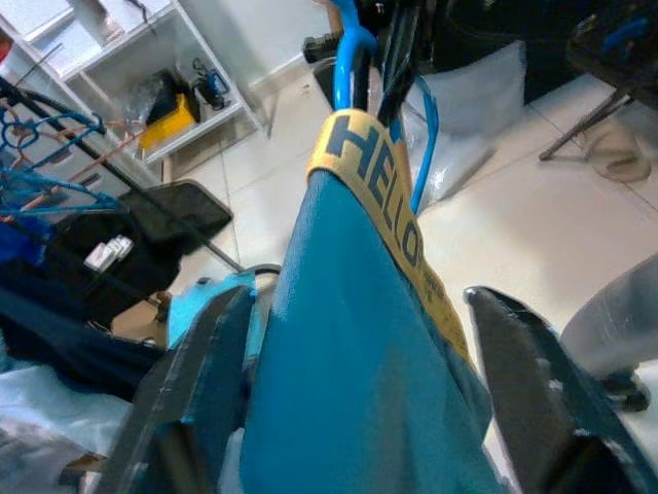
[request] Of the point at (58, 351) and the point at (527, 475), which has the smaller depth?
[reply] the point at (527, 475)
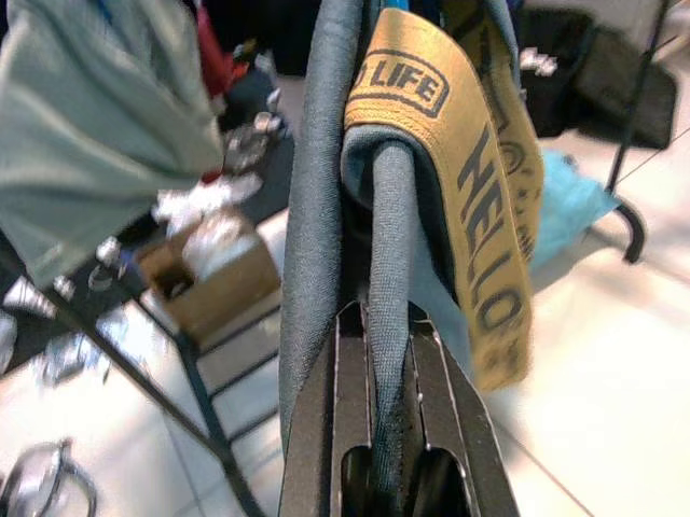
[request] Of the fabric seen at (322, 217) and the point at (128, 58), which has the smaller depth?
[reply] the fabric seen at (322, 217)
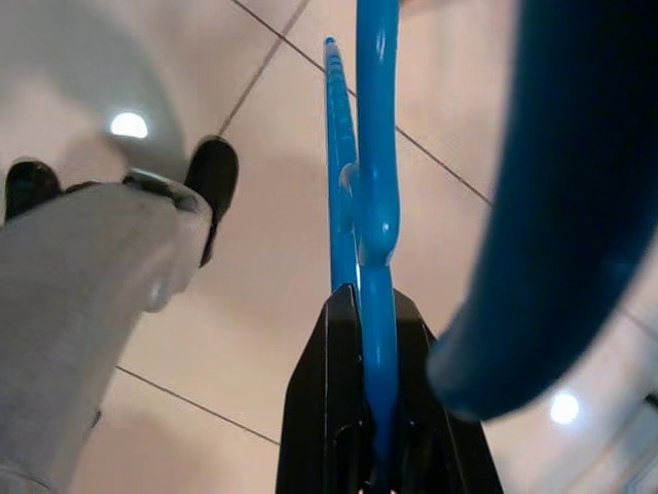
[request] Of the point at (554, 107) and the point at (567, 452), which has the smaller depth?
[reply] the point at (554, 107)
